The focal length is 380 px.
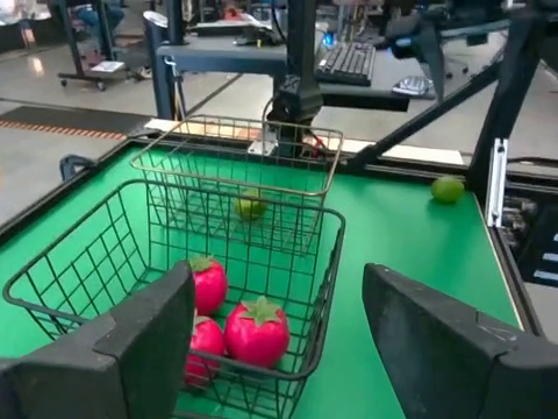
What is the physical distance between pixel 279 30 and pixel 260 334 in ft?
3.370

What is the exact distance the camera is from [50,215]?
62.7 centimetres

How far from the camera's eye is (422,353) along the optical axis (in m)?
0.078

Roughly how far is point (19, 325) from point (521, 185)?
0.858 meters

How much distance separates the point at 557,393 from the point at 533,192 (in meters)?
0.815

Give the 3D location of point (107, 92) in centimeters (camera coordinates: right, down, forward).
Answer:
(-208.4, -141.9, 440.1)

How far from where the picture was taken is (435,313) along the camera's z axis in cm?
7.5

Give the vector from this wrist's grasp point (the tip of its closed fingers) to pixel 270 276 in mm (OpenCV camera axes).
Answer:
(-14, 72, 411)

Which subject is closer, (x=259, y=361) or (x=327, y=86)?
(x=259, y=361)

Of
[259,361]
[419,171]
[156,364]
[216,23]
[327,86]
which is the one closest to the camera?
[156,364]

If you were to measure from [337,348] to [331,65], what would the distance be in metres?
0.903

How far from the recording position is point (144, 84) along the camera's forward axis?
467.5 centimetres

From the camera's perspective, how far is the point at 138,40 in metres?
5.212

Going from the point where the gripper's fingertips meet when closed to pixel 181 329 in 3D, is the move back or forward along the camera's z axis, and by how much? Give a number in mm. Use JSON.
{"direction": "back", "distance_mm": 23}

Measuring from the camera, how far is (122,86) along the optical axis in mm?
4579

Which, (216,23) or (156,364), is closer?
(156,364)

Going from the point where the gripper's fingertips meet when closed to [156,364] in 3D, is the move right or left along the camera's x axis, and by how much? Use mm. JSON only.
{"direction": "left", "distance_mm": 24}

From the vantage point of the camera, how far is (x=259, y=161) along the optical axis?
31.97 inches

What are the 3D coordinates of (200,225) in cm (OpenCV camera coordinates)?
(-13.0, 2.6, 61.2)

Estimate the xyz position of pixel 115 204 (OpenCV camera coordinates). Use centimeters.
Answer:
(-29.6, -0.9, 65.8)

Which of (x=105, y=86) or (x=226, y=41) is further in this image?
(x=105, y=86)

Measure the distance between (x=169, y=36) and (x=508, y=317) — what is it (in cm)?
116.7

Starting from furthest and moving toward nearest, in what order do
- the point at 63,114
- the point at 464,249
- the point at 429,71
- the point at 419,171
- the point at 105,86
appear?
1. the point at 105,86
2. the point at 63,114
3. the point at 419,171
4. the point at 464,249
5. the point at 429,71

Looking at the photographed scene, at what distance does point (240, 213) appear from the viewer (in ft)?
2.091

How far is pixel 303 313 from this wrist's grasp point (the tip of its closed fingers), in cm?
37.6

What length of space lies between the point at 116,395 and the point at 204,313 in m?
0.386

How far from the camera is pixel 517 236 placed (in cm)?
77.3
